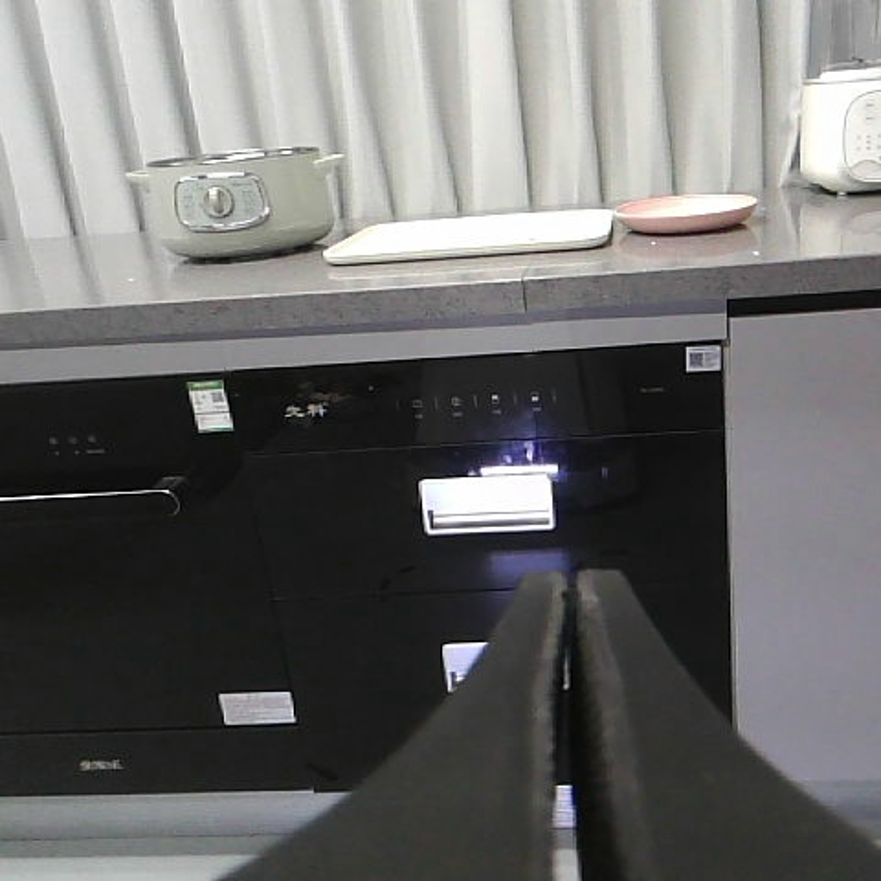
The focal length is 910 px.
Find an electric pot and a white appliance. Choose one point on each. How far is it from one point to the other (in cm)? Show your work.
Electric pot: at (235, 202), depth ≈ 122.3 cm
White appliance: at (876, 83), depth ≈ 132.8 cm
Difference in the image plane ≈ 91.2 cm
Depth difference = 132.8 - 122.3 = 10.5 cm
Straight-line distance = √(difference in the image plane² + depth difference²) = √(91.2² + 10.5²) = 91.8 cm
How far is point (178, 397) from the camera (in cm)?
110.1
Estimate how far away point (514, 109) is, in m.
1.583
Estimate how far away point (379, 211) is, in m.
1.662
